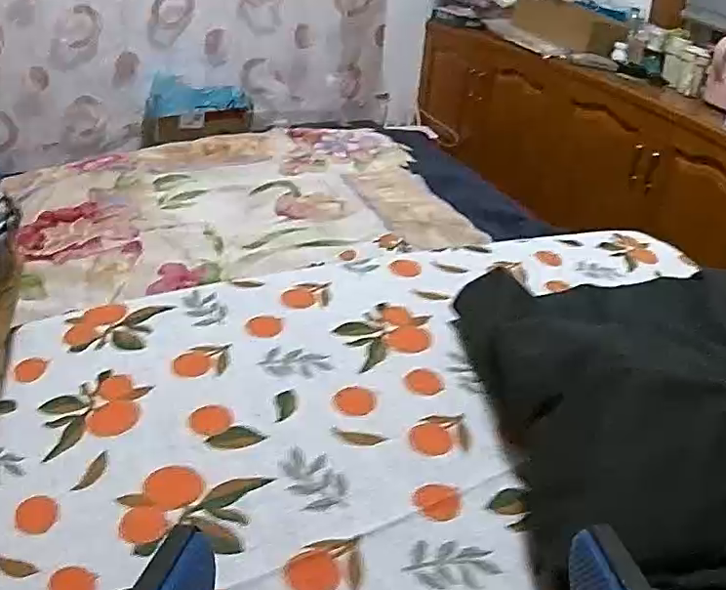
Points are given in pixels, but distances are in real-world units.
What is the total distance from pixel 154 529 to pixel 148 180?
98.5 cm

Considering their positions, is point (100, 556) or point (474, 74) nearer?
point (100, 556)

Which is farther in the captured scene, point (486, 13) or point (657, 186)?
point (486, 13)

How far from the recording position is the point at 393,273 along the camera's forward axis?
384 millimetres

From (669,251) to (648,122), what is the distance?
1.039 meters

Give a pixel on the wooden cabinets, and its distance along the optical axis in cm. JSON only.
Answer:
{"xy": [601, 140], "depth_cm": 146.4}

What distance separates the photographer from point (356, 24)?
1.912 meters

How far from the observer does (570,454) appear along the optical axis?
22.9cm

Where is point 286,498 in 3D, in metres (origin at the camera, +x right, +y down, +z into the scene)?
(-0.032, 0.082, 0.236)

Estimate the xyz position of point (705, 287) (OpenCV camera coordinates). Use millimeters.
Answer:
(215, -11, 343)

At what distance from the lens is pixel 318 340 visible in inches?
12.73

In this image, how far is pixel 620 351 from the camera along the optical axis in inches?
10.10

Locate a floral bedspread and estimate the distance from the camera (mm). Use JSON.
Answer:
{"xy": [210, 208], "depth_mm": 994}

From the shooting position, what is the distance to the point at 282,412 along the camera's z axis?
0.904 ft

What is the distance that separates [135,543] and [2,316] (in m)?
0.137

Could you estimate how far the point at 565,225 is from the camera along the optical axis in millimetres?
1642

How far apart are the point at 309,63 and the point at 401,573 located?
1.930 m

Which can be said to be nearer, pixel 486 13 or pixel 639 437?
pixel 639 437

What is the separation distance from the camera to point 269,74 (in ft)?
6.193
